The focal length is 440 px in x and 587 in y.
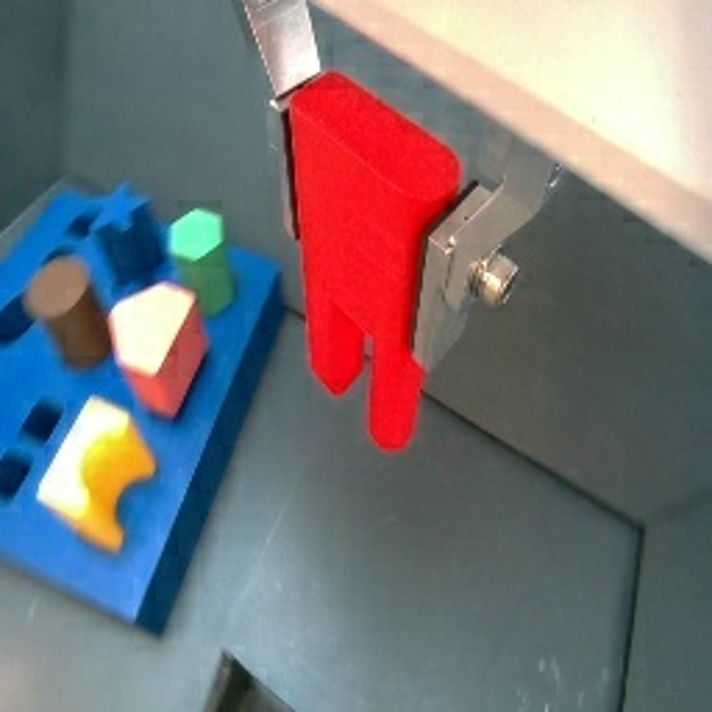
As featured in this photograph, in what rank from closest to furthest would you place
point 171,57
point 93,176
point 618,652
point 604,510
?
1. point 618,652
2. point 604,510
3. point 171,57
4. point 93,176

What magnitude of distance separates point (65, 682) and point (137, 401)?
0.144 metres

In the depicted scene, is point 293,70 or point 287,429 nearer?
point 293,70

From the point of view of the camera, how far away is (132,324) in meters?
0.284

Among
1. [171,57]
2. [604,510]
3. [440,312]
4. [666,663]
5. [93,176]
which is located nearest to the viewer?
[440,312]

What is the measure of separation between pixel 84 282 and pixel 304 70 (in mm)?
241

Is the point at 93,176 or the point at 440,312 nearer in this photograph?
the point at 440,312

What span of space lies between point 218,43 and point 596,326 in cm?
37.8

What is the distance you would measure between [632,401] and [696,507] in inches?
2.83

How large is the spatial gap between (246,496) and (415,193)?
10.91 inches

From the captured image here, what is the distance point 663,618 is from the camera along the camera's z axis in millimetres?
290

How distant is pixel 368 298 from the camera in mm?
137

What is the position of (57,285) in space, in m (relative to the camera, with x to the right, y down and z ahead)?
(-0.201, -0.037, 0.298)

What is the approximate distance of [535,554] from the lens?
32.8 cm

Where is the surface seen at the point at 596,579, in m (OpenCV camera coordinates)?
(0.186, 0.125, 0.321)

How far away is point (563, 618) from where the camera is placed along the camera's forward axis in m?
0.308

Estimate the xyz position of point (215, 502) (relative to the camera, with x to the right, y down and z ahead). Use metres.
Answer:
(-0.103, 0.086, 0.338)

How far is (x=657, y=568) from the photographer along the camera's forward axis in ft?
1.012

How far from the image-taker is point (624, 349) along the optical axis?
0.318m

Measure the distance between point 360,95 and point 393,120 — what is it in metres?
0.013

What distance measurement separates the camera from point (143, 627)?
271 mm

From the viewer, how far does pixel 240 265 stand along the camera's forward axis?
0.376 meters

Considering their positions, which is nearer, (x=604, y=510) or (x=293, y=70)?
(x=293, y=70)
